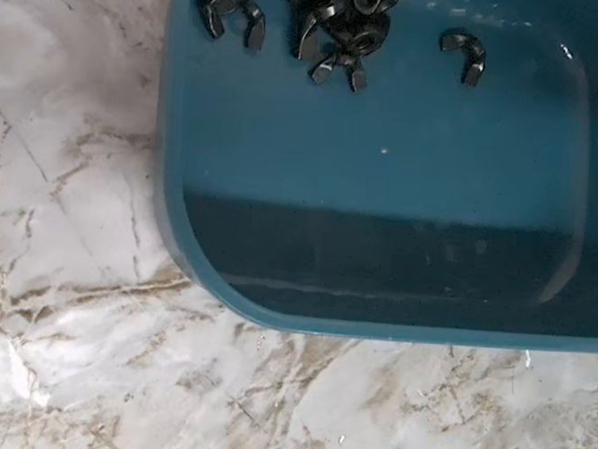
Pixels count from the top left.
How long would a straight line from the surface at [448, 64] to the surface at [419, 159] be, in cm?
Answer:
Straight line: 4.7 cm.
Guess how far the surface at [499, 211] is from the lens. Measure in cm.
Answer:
33.0 cm or so.
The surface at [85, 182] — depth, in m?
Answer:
The depth is 0.241 m.
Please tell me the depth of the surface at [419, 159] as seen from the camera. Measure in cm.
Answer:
About 31.2 cm.
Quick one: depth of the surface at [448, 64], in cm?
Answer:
I'd estimate 32.3 cm.
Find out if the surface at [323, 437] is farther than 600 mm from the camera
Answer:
No.
